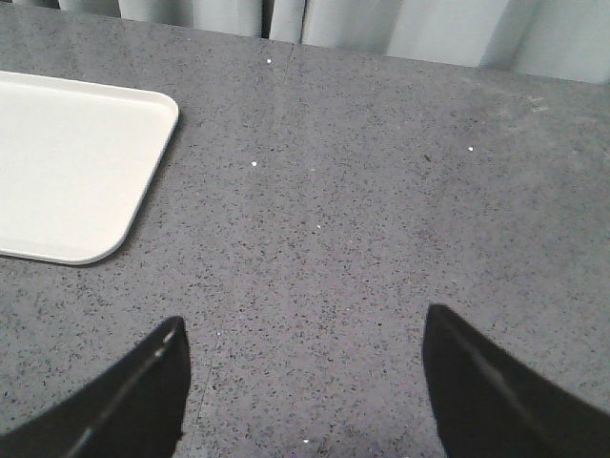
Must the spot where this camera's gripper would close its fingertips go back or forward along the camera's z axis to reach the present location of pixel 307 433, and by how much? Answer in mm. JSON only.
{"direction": "forward", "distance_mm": 193}

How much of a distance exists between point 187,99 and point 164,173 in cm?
11.6

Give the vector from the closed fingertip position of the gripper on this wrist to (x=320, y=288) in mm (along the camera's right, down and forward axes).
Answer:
(12, 25, 265)

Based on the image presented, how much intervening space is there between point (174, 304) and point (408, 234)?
21.1 centimetres

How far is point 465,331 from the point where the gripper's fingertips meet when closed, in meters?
0.04

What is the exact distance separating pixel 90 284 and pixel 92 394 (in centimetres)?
31.5

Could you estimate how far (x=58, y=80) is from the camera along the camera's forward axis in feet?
1.67

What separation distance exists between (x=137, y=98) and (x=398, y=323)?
1.175 feet

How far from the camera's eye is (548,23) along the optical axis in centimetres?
59.6

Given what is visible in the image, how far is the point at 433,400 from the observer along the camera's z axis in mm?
109

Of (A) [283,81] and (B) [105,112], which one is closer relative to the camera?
(B) [105,112]

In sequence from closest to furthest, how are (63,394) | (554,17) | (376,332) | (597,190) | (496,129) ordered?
(63,394)
(376,332)
(597,190)
(496,129)
(554,17)

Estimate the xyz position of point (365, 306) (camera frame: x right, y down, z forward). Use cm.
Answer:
(5.0, 7.1, 37.4)

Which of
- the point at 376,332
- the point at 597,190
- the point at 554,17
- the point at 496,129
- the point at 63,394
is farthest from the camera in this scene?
the point at 554,17

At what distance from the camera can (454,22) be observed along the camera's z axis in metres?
0.60

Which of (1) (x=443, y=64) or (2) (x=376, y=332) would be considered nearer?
(2) (x=376, y=332)

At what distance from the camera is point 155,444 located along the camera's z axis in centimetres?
8.9

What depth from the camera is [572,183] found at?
48.8 cm

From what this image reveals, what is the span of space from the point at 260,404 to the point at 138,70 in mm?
411

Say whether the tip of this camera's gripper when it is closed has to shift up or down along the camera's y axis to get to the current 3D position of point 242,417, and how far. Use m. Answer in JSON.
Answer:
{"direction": "down", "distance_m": 0.100}

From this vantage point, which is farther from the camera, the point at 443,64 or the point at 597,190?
the point at 443,64

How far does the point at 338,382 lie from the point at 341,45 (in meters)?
0.46

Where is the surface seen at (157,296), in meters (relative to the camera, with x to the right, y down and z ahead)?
(-0.112, 0.060, 0.364)

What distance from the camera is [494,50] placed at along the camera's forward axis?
2.016 feet

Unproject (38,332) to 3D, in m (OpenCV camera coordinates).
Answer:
(-0.188, 0.082, 0.338)

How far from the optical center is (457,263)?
409 millimetres

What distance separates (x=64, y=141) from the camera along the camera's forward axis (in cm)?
46.2
